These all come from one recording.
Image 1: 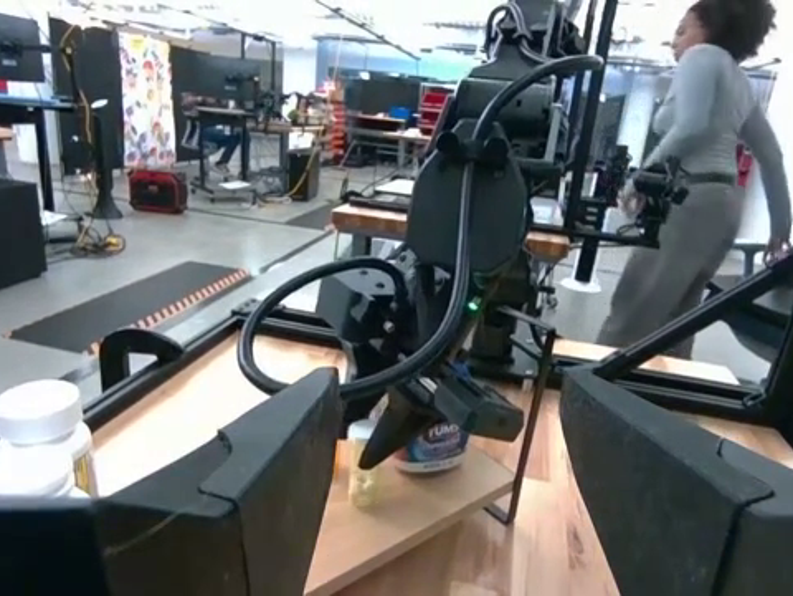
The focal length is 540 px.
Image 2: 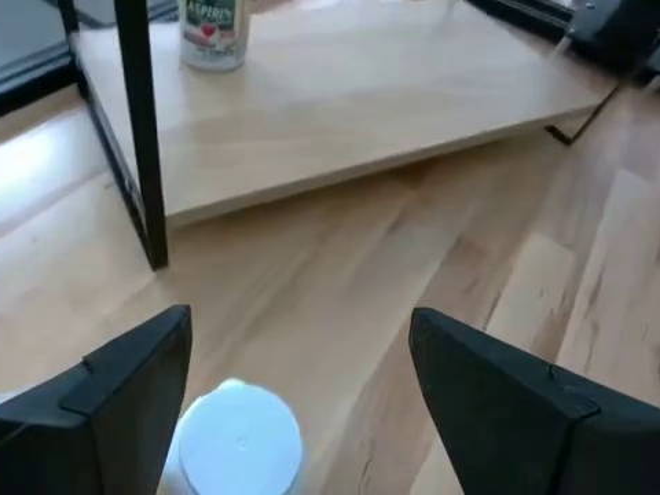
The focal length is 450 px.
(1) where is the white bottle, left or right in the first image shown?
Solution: left
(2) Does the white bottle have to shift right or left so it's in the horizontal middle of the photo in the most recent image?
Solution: right
